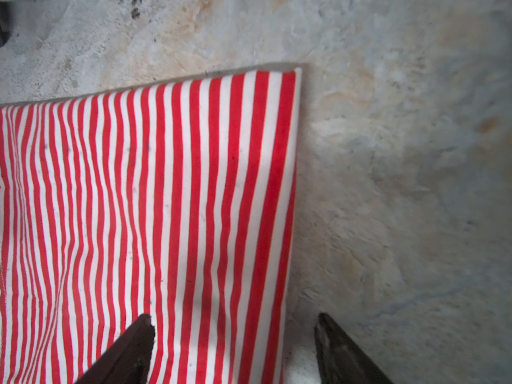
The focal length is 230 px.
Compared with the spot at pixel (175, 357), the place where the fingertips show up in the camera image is higher.
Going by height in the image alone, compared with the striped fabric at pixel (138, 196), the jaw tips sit lower.
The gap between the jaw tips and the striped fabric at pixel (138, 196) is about 7.7 cm.
